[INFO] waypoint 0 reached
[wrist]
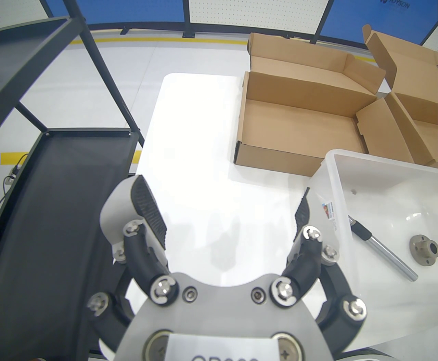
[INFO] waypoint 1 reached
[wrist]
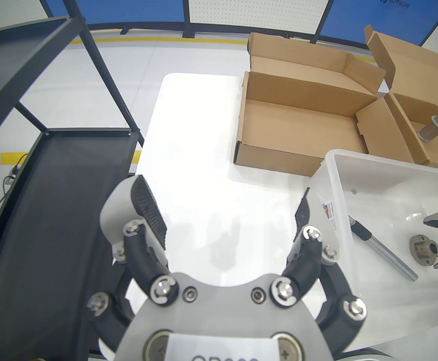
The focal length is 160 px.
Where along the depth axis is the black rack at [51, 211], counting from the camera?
Close to 0.474m.
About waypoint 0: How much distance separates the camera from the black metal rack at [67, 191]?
About 0.512m.
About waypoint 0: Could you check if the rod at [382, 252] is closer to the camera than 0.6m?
Yes
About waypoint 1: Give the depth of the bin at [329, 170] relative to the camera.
0.227m, roughly.
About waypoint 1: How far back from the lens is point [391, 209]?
About 0.308m from the camera.
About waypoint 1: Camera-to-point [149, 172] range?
Looks like 0.321m.
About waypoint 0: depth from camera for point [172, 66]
It's roughly 1.587m from the lens.
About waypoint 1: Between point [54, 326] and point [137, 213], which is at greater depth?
Point [54, 326] is the farther one.
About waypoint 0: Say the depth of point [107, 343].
It's about 0.060m away.
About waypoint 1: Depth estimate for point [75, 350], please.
Looks like 0.267m.
